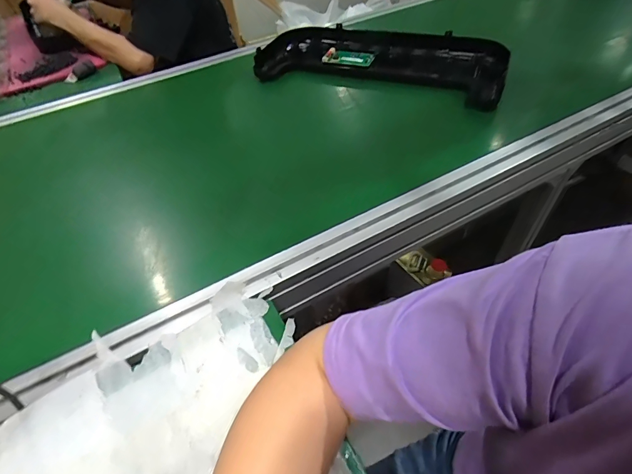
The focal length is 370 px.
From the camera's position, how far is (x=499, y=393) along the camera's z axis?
187 millimetres

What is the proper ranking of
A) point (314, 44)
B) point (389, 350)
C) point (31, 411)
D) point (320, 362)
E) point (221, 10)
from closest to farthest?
point (389, 350) → point (320, 362) → point (31, 411) → point (314, 44) → point (221, 10)

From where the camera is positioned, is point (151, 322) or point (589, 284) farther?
point (151, 322)

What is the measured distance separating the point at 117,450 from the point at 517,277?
34.2 cm

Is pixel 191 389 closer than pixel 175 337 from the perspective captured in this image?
Yes

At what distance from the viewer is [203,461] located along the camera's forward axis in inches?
12.09

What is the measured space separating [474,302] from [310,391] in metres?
0.122

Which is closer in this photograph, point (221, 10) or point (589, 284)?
point (589, 284)

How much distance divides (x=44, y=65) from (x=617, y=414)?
3.867 feet

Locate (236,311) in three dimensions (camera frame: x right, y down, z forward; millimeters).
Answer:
(-88, 82, 401)

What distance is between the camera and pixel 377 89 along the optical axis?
0.740 meters

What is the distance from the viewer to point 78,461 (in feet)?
1.009

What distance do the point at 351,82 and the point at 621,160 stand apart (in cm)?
116.4

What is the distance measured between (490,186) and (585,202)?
4.028ft

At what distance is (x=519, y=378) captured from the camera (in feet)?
0.582

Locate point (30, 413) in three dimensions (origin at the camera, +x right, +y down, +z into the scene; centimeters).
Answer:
(-26.2, 16.2, 33.5)

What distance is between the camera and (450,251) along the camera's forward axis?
1.060 m

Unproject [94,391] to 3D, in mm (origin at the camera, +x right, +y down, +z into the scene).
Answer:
(-209, 145, 343)

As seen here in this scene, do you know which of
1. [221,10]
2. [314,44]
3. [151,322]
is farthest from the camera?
[221,10]

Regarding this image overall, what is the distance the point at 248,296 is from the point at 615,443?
329mm

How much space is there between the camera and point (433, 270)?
1.051 m

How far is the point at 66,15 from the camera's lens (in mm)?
868

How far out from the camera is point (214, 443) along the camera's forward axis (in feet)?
1.035
